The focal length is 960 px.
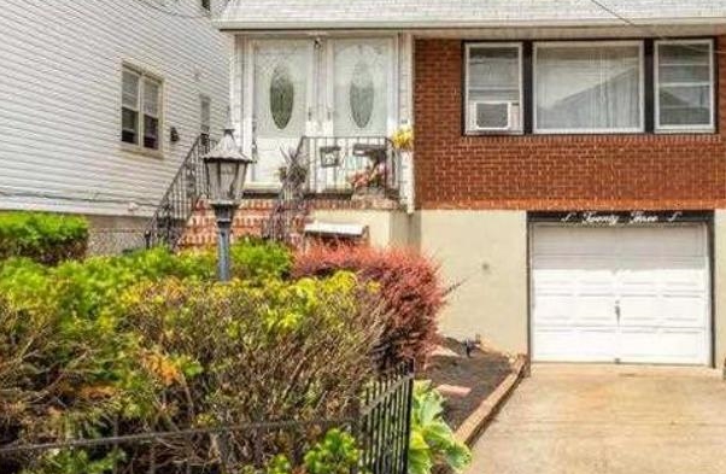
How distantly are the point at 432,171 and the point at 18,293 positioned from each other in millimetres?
9888

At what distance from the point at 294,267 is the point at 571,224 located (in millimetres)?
5719

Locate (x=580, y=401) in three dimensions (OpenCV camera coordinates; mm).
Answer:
(2395, 1797, 10396)

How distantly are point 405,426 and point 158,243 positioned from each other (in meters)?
9.25

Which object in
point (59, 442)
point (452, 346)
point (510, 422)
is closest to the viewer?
point (59, 442)

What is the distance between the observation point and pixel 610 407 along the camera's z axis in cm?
994

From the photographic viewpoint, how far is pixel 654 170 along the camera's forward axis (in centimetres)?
1366

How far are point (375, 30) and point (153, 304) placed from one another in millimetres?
9446

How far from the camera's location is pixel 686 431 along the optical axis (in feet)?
27.7

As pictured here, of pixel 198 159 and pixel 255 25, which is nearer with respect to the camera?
pixel 255 25

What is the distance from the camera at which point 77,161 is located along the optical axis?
15902 millimetres

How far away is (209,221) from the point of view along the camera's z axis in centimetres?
1341

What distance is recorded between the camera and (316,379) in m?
5.10

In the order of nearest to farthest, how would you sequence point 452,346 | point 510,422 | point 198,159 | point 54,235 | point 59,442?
point 59,442, point 510,422, point 54,235, point 452,346, point 198,159

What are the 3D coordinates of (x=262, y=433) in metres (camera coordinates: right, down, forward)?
(-0.48, 0.96, 4.83)

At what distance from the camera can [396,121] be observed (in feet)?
45.9

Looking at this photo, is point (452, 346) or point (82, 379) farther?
point (452, 346)

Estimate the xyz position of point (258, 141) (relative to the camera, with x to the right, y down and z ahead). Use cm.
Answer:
(-153, -143, 1449)

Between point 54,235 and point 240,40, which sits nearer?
point 54,235

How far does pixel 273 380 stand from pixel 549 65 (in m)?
10.2

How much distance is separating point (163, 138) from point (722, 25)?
35.5 feet

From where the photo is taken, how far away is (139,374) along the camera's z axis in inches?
192

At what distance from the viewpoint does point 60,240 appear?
11186 mm
